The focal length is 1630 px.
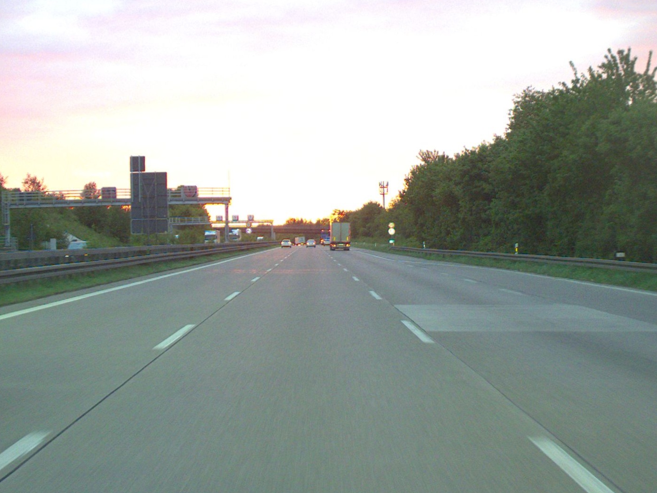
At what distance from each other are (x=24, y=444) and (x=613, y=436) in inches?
172

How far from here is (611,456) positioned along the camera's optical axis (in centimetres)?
1128

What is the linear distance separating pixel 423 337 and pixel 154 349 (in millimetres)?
4631

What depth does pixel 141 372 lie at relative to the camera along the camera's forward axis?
57.2 feet

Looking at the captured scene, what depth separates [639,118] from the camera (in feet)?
232

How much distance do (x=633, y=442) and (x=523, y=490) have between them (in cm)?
257

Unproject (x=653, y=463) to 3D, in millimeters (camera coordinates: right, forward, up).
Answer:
(2175, 10875, -1441)

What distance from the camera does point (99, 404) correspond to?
14.5 meters

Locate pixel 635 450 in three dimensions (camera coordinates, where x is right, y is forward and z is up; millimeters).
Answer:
(2177, 11495, -1432)

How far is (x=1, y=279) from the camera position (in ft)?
118

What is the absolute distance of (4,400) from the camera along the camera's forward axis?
574 inches

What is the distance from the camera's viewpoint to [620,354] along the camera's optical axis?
2050cm

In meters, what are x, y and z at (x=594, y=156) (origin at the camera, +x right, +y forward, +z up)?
(13.03, 79.72, 4.38)

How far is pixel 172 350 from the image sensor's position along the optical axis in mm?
20900

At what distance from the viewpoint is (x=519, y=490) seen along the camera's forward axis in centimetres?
965

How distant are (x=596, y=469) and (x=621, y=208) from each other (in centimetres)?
6351

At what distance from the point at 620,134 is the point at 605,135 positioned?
26.7 ft
